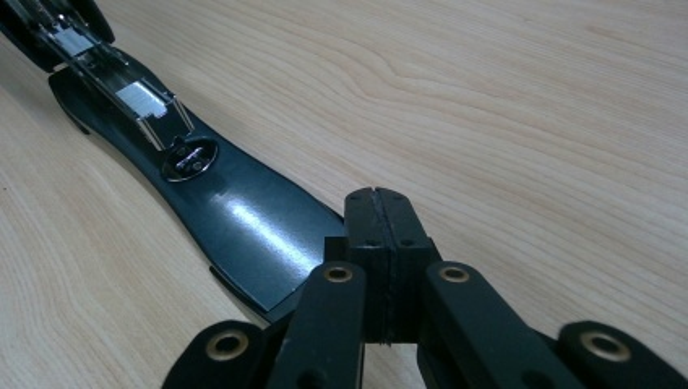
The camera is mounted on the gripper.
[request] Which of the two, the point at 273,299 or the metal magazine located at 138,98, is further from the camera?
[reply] The metal magazine located at 138,98.
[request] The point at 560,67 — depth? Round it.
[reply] 0.20 metres.
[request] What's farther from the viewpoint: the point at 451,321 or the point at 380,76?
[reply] The point at 380,76.
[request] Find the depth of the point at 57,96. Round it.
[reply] 0.20 metres.
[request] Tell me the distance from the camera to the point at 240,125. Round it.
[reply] 0.20 metres.
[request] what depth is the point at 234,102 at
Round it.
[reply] 0.21 metres.
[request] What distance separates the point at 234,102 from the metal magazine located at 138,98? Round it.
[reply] 0.07 metres.
